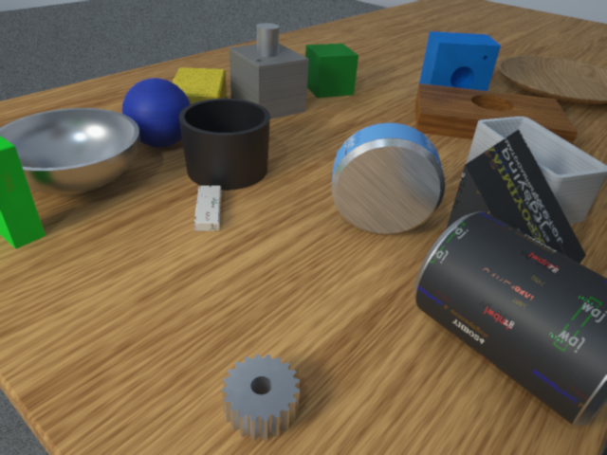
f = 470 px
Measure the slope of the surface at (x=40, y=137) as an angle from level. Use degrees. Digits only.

59

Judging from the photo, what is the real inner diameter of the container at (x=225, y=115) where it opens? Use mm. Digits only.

71

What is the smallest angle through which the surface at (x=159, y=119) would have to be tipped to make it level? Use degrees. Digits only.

78

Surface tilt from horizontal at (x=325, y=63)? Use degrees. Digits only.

90

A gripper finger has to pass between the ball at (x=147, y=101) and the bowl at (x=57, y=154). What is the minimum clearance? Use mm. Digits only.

5

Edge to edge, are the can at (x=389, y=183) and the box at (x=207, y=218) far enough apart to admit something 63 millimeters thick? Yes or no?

Yes

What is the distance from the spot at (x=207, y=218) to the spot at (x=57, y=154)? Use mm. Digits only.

176

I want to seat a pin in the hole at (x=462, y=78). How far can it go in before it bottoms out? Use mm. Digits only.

20

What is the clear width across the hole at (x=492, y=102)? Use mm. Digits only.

49

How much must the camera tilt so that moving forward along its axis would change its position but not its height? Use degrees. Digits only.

37

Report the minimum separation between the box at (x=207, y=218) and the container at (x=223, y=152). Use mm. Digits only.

6

